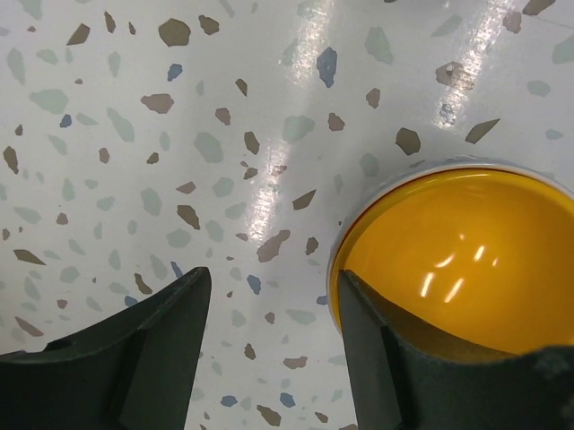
quick check: the bowl at column 457, row 260 left or right of the tool tip Answer: right
Would the bowl at column 457, row 260 remain out ahead of the end effector after it moves 0.03 m forward? Yes or no? Answer: no
